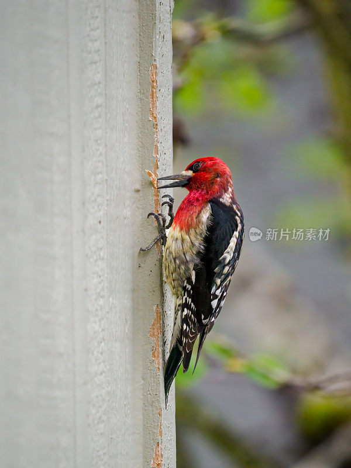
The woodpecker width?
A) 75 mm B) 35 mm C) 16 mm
A
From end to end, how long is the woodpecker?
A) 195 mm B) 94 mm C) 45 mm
A
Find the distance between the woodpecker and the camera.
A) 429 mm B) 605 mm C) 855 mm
B
